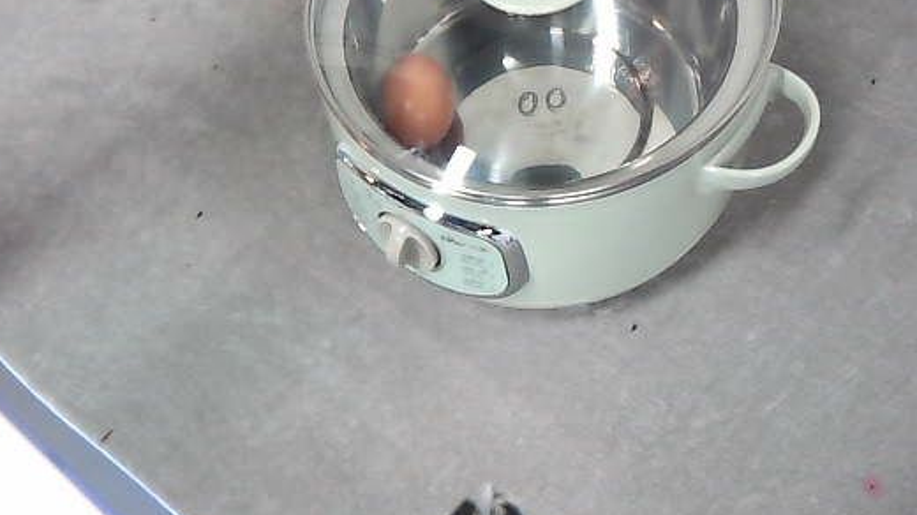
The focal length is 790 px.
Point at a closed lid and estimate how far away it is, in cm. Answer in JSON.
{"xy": [656, 32], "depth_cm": 47.2}
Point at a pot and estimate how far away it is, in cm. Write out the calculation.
Pixel: (584, 242)
Endpoints: (330, 126), (820, 126)
Size in the image = 820 - 330 = 490 px
True size ~ 24.1 cm
Depth = focal length * true size / size in the image = 790 * 24.1 / 490 = 38.9 cm
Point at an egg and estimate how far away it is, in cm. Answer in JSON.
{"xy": [422, 97], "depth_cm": 46.8}
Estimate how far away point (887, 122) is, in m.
0.520
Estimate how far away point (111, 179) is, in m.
0.552
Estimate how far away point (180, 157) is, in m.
0.554
